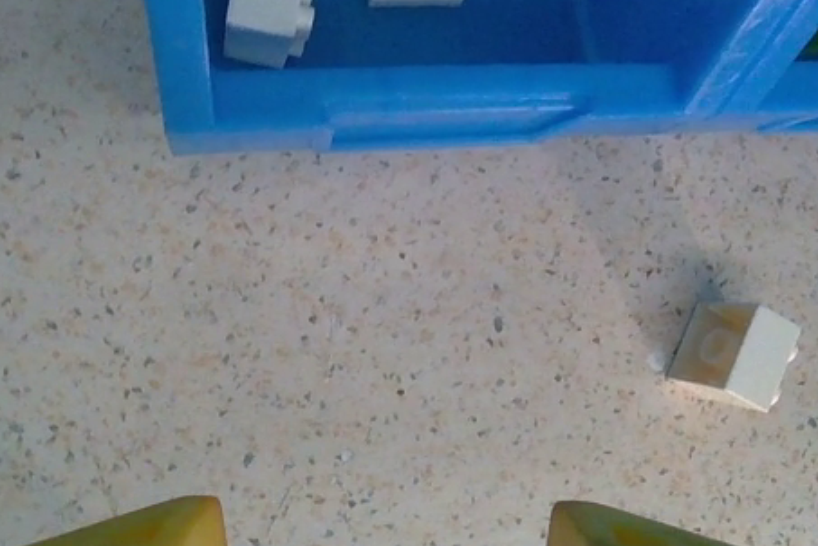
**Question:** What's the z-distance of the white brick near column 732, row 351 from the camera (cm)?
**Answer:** Roughly 23.2 centimetres from the viewpoint.

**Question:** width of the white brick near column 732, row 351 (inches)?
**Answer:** Just about 1.4 inches.

